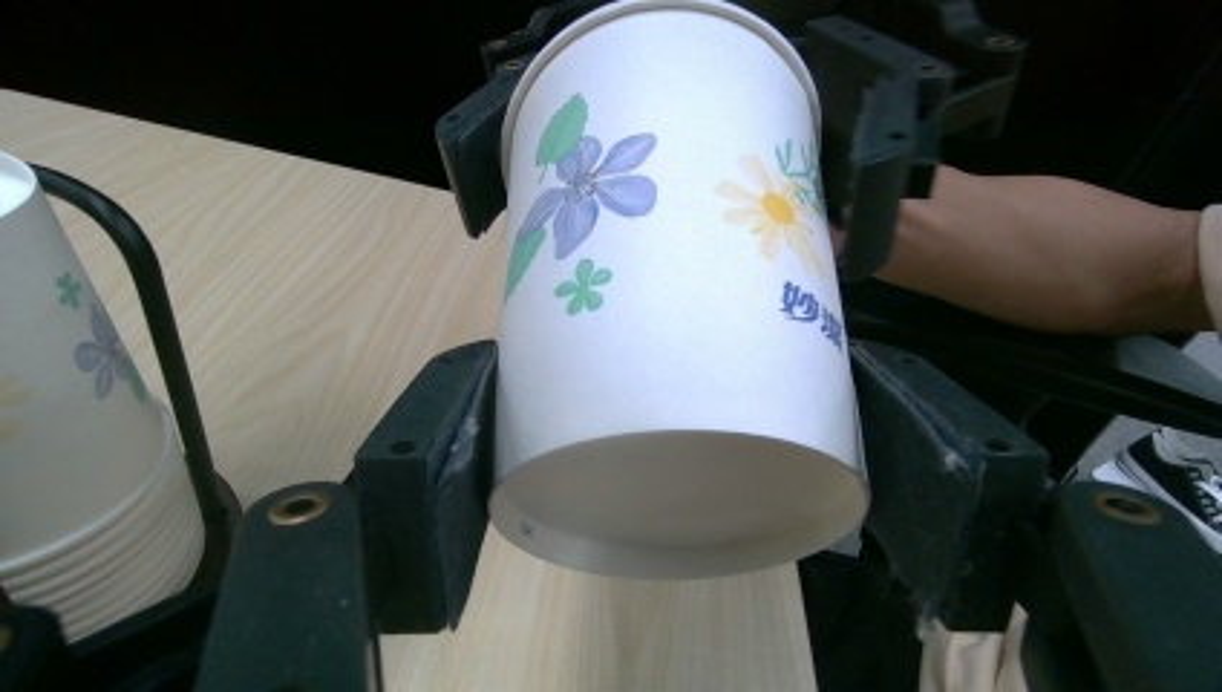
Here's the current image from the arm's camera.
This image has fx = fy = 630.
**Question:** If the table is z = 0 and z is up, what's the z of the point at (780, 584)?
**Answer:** It's 0.0cm up.

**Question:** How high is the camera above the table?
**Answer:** It's 22.0cm up.

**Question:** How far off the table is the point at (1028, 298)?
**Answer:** It's 8.8cm up.

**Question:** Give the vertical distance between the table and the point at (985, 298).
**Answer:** It's 8.2cm up.

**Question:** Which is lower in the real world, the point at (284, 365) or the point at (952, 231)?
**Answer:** It's the point at (284, 365).

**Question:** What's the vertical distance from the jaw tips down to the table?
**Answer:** The tips are 15.0cm up.

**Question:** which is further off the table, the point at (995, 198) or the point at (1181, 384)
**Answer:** The point at (995, 198) is higher.

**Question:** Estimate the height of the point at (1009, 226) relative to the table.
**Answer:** Its height is 12.3cm.

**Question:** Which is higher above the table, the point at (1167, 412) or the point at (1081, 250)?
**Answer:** The point at (1081, 250) is higher.

